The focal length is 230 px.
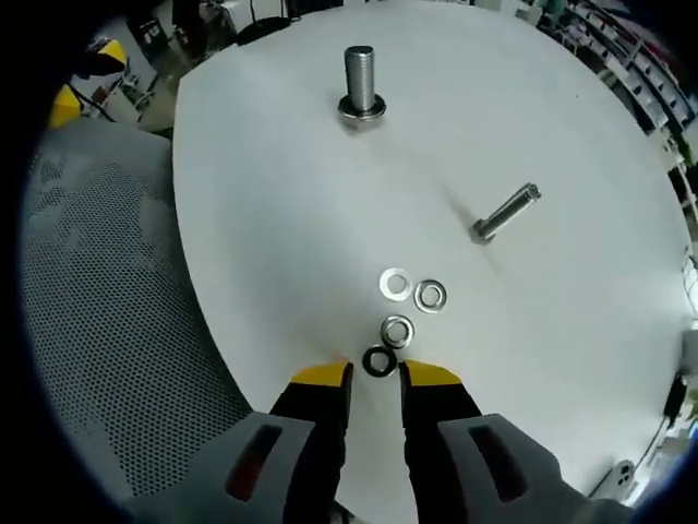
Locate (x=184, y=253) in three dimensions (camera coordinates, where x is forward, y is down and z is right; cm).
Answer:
(14.2, -0.7, -14.5)

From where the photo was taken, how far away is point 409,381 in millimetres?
87

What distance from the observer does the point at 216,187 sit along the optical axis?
0.154 metres

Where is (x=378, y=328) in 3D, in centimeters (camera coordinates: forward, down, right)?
(12.8, 3.8, 0.7)

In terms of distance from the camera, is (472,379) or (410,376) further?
(472,379)

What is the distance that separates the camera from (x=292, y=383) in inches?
3.14

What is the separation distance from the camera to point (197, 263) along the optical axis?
0.458 feet

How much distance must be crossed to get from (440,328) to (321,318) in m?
0.070

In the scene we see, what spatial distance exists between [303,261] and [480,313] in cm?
11.4

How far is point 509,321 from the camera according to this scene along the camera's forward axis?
0.126 meters

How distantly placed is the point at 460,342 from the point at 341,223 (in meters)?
0.104

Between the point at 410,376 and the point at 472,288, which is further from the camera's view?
the point at 472,288

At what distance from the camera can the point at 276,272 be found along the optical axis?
13.7cm

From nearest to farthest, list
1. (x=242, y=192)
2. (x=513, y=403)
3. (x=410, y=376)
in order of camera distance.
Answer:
(x=410, y=376), (x=513, y=403), (x=242, y=192)

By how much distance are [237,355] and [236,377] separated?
16mm

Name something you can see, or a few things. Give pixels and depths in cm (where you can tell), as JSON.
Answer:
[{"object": "round white table", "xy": [273, 218], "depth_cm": 14.5}, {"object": "upright threaded stud", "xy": [360, 82], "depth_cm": 11.9}, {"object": "grey mesh chair", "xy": [98, 328]}]

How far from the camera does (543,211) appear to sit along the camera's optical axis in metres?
0.142

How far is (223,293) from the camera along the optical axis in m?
0.135
